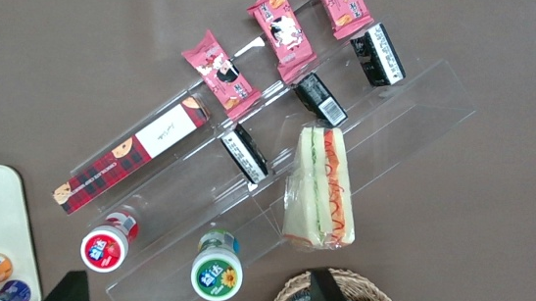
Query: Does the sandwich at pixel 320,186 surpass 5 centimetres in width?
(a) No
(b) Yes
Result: (b) Yes
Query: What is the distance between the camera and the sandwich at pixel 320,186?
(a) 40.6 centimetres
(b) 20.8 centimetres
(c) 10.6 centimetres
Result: (a) 40.6 centimetres
